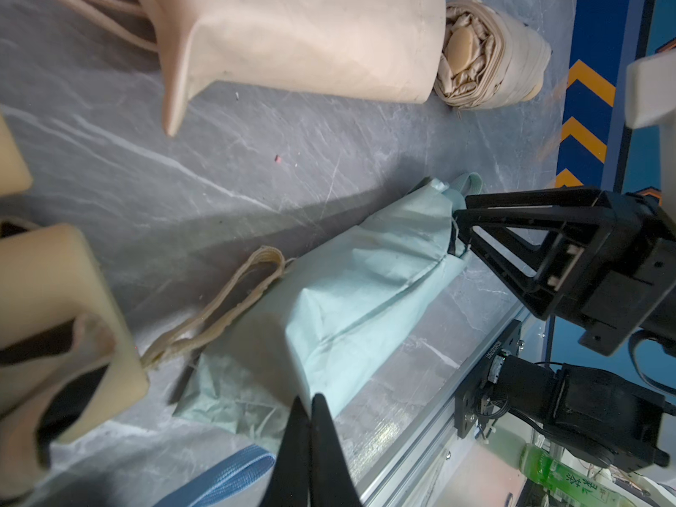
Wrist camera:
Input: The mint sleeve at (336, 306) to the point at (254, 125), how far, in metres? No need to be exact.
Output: Looks like 0.09 metres.
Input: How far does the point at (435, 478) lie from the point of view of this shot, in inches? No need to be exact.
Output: Depth: 14 inches.
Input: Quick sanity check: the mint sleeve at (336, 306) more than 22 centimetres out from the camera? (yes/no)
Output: no
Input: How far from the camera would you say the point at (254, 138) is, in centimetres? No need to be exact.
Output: Approximately 13 centimetres.
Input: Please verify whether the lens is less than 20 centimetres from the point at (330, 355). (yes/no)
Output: yes
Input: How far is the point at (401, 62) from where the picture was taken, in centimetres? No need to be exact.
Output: Depth: 14 centimetres.
